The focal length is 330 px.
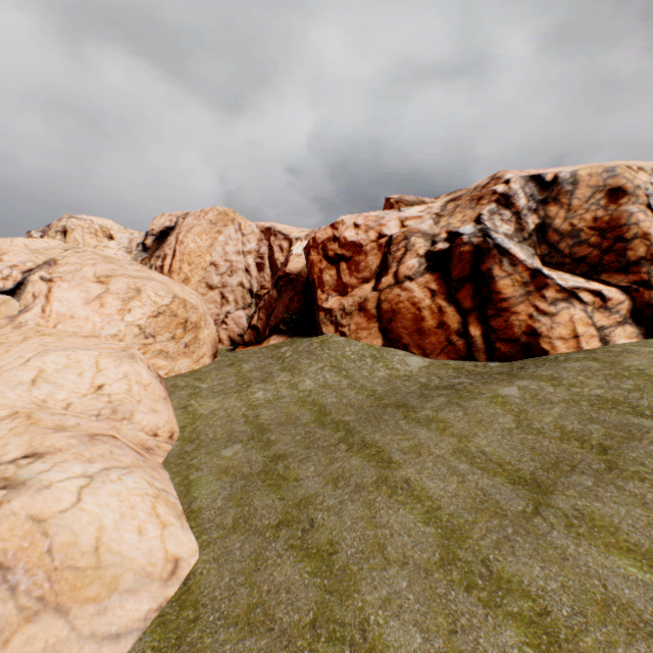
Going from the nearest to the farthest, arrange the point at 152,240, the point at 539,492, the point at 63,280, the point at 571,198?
the point at 539,492, the point at 571,198, the point at 63,280, the point at 152,240

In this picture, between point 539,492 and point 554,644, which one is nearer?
point 554,644

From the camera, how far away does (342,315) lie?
26828 millimetres

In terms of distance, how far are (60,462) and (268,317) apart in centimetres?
2995

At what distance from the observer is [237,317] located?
55.6 metres

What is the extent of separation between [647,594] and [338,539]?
623cm

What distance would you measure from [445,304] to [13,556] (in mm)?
22550

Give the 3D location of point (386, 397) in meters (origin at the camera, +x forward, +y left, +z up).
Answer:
(17.75, -3.24, -3.86)

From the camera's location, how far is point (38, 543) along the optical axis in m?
6.90

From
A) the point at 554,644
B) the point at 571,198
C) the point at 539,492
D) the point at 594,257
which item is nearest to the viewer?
the point at 554,644

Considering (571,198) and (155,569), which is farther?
(571,198)

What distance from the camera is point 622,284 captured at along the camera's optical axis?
18953 mm

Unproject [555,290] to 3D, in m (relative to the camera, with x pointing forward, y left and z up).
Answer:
(19.52, -13.69, 2.17)

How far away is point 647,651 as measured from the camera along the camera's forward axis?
5.51 meters

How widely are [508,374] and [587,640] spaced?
12847 millimetres

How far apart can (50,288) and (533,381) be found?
32425 mm

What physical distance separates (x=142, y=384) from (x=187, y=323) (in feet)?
35.0

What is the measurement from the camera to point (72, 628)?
6121mm

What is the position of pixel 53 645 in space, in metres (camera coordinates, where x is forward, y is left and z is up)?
(5.81, 4.86, -5.67)

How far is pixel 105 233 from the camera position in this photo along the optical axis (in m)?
79.2

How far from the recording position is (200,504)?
10.5 meters

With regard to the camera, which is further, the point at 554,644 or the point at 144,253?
the point at 144,253

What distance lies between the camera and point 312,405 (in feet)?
58.2
